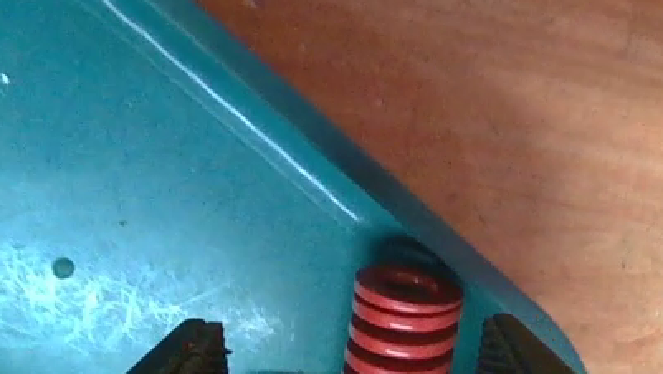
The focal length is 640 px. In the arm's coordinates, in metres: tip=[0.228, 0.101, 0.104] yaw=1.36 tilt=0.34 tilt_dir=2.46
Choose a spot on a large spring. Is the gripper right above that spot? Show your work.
Large spring: pixel (407, 306)
Going straight down, the gripper lands at: (309, 192)
Gap right in the picture ≈ 0.022 m
Gap up in the picture ≈ -0.023 m
Picture right, in the arm's axes = (cos(yaw), sin(yaw)) = (cos(1.36), sin(1.36)) = (0.209, 0.978)
Picture up, in the arm's axes = (-sin(yaw), cos(yaw)) = (-0.978, 0.209)
Move = gap right · picture right + gap up · picture up = 0.022 · (0.209, 0.978) + (-0.023) · (-0.978, 0.209) = (0.027, 0.017) m
New position = tip + move = (0.228, 0.101) + (0.027, 0.017) = (0.255, 0.118) m
Distance to move = √(0.027² + 0.017²) = 0.032 m
Lined up (within 0.02 m)? 0.032 ≥ 0.02, so no
